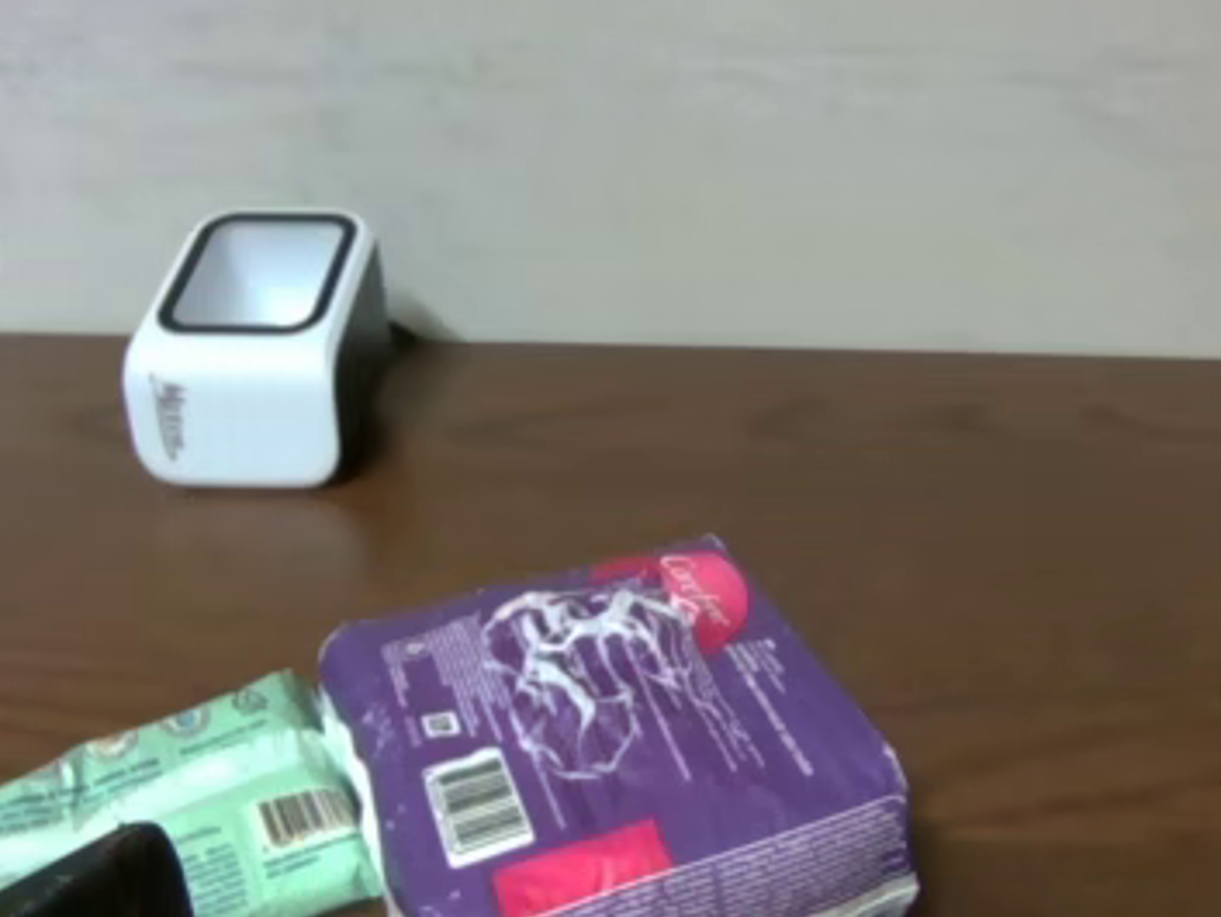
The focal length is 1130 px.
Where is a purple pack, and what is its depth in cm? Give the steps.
Position in the image: (634, 804)
Edges: (387, 870), (882, 742)
Size in pixels = sqrt((882 - 387)^2 + (870 - 742)^2) = 511 px
Actual size: about 11.2 cm
Distance from the camera = focal length * actual size / size in pixels = 1130 * 11.2 / 511 = 24.8 cm
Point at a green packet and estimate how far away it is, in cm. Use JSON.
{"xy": [230, 769], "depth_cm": 28.5}
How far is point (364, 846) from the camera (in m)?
0.28
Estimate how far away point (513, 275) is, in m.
0.58
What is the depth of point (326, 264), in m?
0.48
